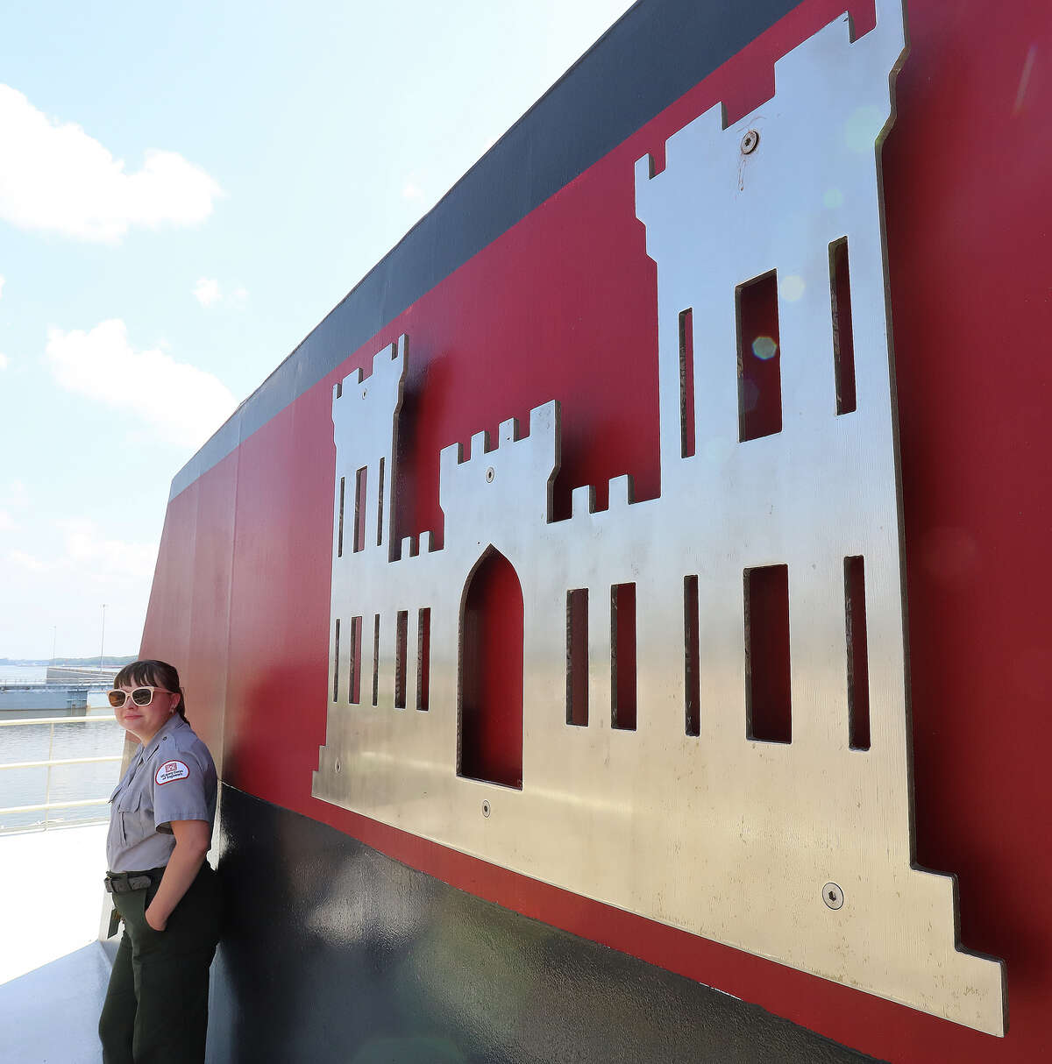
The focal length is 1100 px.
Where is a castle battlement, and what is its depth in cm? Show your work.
Position in the image: (501, 462)
Edges: (439, 495), (558, 432)
Size in the image = √((558 - 439)² + (495 - 432)²) = 135 px
True size ≈ 21.4 cm
Depth = focal length · true size / size in the image = 1100 · 21.4 / 135 = 174.4 cm
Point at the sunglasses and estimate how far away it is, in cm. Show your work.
Position in the image: (134, 696)
Edges: (110, 700), (172, 691)
Size in the image = √((172 - 110)² + (700 - 691)²) = 63 px
True size ≈ 14.8 cm
Depth = focal length · true size / size in the image = 1100 · 14.8 / 63 = 258.4 cm
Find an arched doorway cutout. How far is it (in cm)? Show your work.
Position in the image: (491, 672)
Edges: (491, 545), (491, 781)
Size in the image = 781 - 545 = 236 px
True size ≈ 38.9 cm
Depth = focal length · true size / size in the image = 1100 · 38.9 / 236 = 181.3 cm
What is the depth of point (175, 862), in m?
2.403
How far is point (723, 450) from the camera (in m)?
1.381
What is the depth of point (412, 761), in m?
1.898
